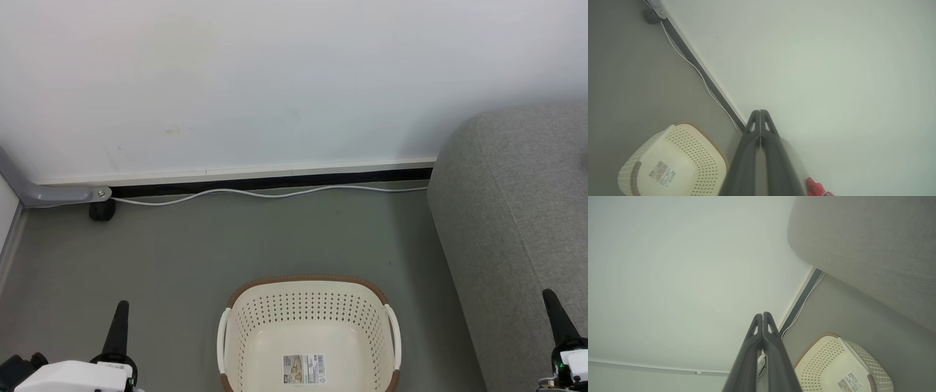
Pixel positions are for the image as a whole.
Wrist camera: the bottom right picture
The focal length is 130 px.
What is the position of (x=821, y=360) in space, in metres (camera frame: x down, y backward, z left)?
(0.224, -0.533, -0.241)

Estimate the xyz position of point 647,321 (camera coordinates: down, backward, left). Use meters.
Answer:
(0.090, -0.686, 0.599)

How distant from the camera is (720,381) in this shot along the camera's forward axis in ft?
3.107

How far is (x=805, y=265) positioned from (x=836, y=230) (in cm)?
51.4

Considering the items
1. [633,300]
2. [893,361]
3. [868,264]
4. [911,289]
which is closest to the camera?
[911,289]

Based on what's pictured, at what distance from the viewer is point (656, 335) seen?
740mm

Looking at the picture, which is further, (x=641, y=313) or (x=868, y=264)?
(x=641, y=313)

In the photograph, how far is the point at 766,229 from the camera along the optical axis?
0.584 meters

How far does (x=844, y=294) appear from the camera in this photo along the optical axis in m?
0.583

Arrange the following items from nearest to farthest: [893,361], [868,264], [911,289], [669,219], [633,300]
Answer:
1. [911,289]
2. [868,264]
3. [893,361]
4. [669,219]
5. [633,300]

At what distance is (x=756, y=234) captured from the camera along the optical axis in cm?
58.7

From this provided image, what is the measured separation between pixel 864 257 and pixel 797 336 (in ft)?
2.261

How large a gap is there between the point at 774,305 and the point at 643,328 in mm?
735

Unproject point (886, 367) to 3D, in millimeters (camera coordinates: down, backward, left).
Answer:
(190, -383, -376)

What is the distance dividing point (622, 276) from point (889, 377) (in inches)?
41.26

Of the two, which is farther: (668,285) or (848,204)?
(668,285)

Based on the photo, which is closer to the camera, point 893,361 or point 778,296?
point 893,361

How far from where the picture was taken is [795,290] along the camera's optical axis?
791mm

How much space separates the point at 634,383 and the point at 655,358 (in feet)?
0.538

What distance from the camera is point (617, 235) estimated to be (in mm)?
472

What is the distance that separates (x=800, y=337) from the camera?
784mm

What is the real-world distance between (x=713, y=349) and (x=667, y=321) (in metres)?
0.339

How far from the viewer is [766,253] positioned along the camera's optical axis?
641mm
